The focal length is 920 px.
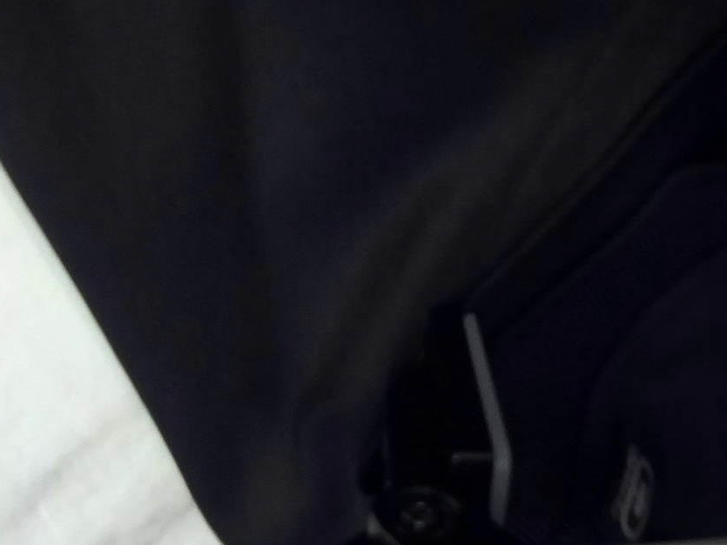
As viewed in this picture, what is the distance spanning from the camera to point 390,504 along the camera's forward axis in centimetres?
10.5

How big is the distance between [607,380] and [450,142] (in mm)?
71

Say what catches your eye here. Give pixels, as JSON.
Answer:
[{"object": "small pale label", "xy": [633, 491]}]

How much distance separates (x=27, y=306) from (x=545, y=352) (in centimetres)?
10.1

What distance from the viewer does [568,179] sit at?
0.174 m

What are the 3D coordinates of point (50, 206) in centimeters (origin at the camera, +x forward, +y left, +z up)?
(13.0, 4.4, 0.9)

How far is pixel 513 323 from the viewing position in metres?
0.180

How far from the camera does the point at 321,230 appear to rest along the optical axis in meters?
0.153

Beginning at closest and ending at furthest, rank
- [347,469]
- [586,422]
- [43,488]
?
1. [43,488]
2. [347,469]
3. [586,422]

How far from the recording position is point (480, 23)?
0.151m

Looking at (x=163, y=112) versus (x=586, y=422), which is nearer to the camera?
(x=163, y=112)

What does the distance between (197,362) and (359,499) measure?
4.9cm

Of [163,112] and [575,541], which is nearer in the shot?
[163,112]

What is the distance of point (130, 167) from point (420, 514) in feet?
0.216

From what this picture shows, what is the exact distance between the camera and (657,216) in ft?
0.608

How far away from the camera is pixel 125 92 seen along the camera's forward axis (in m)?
0.128

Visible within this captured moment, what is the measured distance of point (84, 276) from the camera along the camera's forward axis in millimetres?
138

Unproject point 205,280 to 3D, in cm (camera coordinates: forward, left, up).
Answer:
(14.7, 2.5, -0.1)
